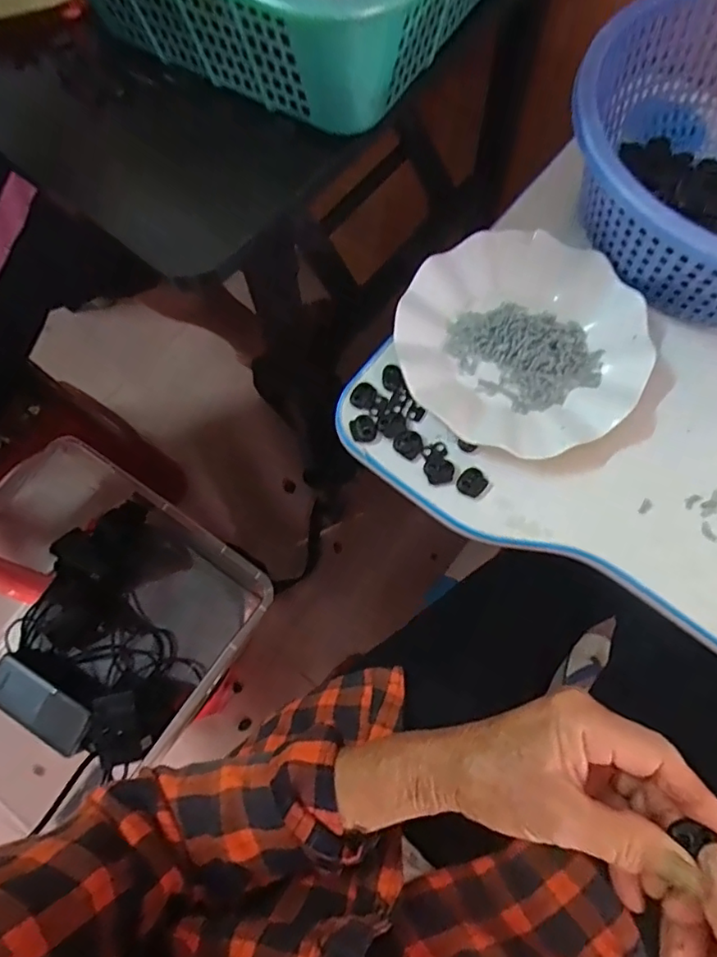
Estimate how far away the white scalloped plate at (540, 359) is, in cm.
42.3
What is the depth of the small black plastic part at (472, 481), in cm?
39.8
